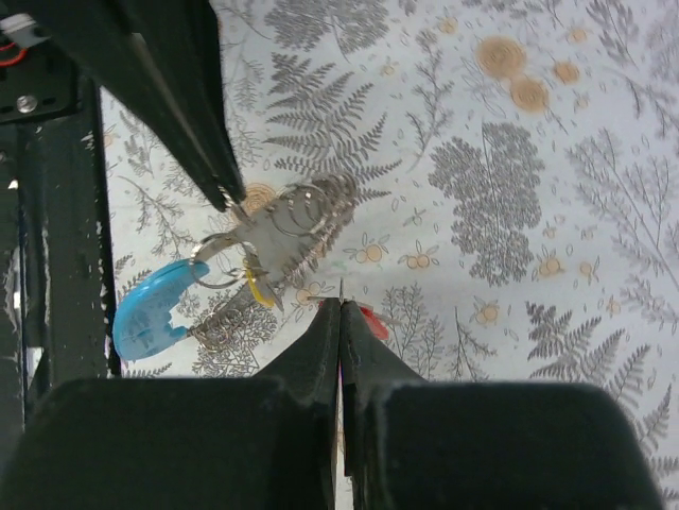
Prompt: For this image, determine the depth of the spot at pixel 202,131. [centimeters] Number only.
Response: 13.2

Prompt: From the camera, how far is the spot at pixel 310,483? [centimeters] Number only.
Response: 6.0

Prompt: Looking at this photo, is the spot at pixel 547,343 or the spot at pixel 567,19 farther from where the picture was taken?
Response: spot at pixel 567,19

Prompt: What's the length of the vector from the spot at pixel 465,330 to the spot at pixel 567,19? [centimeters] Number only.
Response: 27.8

